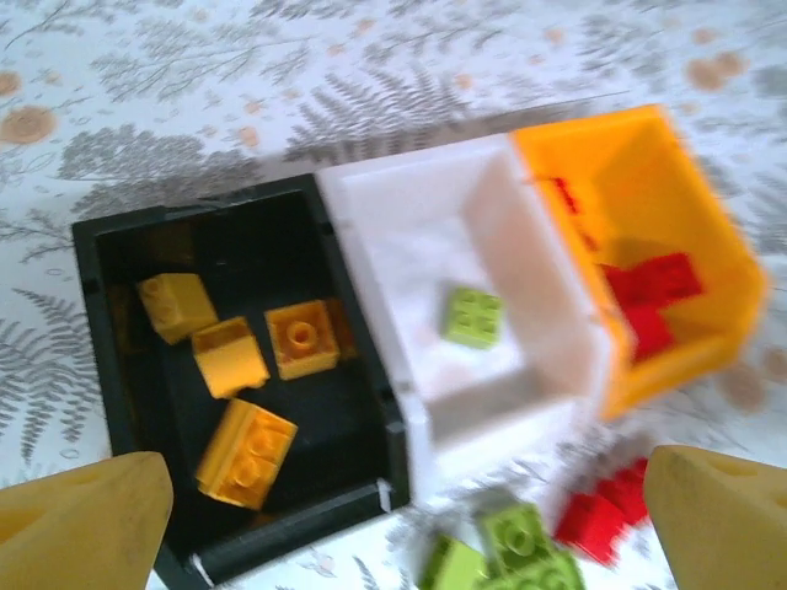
To drag the orange bin at [690, 184] away from the centre of the photo, which way should it be pulled, left or right? -> Right
Would someone who claims the orange bin at [690, 184] lies right of the image centre be mistaken? -> No
